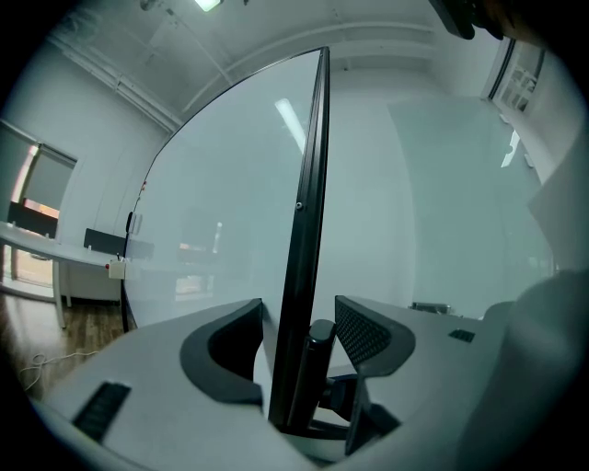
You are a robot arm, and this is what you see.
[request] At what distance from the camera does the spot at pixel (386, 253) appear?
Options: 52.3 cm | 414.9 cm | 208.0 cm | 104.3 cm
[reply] 52.3 cm
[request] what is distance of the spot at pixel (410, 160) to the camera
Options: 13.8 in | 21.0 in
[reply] 21.0 in
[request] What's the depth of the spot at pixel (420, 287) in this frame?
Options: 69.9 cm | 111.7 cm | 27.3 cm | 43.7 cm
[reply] 43.7 cm
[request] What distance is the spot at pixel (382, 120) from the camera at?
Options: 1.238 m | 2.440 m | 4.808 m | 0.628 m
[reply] 0.628 m
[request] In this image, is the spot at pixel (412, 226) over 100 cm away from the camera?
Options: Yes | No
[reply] No
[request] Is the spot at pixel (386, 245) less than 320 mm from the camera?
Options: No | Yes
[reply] No
